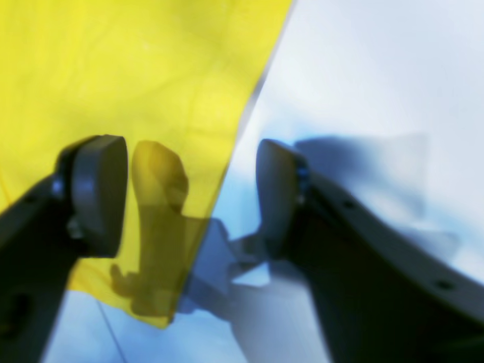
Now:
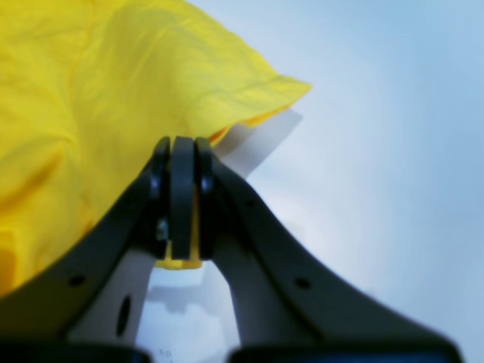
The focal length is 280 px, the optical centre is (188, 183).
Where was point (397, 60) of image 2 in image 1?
out of view
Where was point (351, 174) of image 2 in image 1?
out of view
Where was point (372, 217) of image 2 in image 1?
out of view
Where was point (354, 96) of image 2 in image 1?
out of view
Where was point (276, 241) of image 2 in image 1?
on the gripper
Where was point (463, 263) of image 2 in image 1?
out of view
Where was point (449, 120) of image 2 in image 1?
out of view
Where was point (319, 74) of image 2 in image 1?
out of view
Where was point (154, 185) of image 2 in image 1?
on the gripper
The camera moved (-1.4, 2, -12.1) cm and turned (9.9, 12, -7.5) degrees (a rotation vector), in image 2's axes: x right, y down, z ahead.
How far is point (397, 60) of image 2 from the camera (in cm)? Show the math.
Same point in image 1: out of view, so can't triangulate
Estimated depth ≈ 22.0 cm
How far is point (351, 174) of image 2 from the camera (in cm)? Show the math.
Same point in image 1: out of view, so can't triangulate
Estimated depth ≈ 22.3 cm
